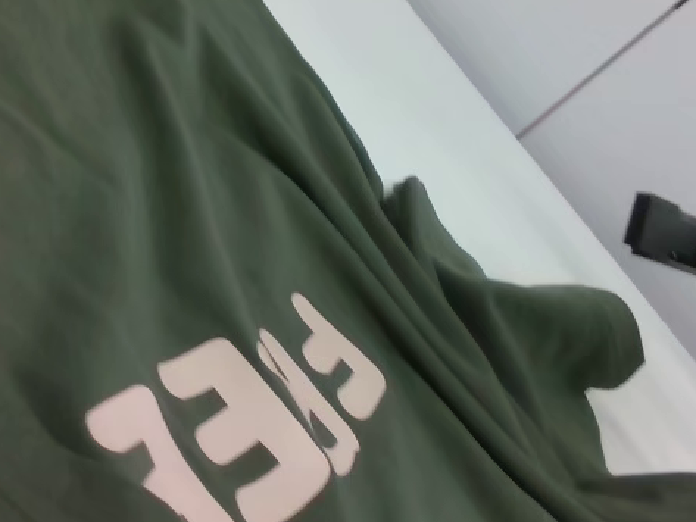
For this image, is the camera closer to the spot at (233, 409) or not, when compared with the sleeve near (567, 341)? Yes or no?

yes

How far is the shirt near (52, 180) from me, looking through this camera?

26.0 centimeters or so.

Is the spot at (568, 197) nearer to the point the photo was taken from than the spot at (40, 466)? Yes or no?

no

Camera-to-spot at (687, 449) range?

59.5 centimeters or so.

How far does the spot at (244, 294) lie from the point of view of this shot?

That's 29.7 centimeters.

